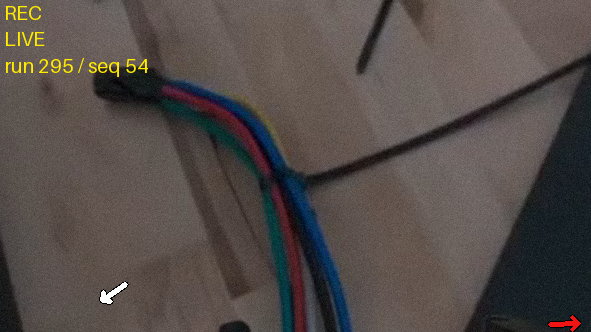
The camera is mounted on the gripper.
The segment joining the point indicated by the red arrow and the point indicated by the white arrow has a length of 19.6 cm.
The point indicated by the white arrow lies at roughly 26.1 cm from the camera.
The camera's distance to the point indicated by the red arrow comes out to 22.9 cm.
